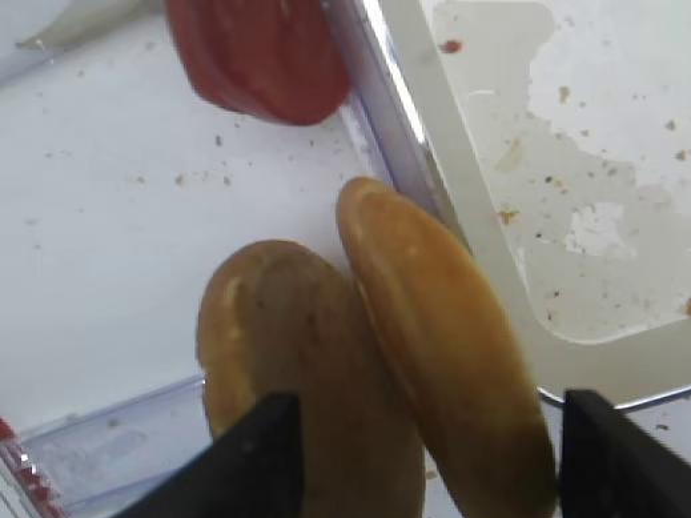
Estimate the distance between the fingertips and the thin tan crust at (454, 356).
1.8 cm
